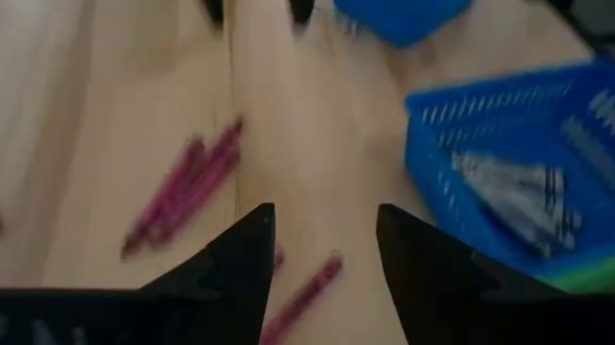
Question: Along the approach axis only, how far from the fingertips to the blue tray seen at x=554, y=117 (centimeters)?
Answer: About 16.0 cm.

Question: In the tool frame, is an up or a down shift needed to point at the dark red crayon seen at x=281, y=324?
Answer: Down.

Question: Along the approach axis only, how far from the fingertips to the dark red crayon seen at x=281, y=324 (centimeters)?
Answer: About 5.1 cm.

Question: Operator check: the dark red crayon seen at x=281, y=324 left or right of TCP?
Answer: Left.

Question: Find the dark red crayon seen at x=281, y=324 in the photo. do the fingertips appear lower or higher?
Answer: Higher.

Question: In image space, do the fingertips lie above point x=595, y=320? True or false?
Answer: True.

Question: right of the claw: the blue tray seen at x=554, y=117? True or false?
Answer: True.

